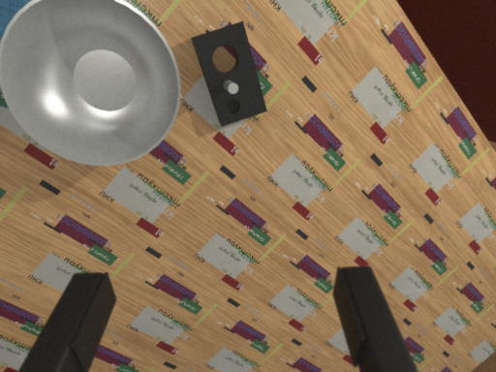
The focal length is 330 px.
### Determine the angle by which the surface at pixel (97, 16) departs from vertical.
41 degrees

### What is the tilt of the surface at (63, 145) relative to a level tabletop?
72 degrees

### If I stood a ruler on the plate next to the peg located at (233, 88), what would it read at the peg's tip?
1.7 inches

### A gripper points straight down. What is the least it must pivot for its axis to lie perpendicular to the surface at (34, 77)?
51 degrees

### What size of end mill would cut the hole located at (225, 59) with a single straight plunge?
1.3 inches

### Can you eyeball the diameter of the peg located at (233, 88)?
0.5 inches

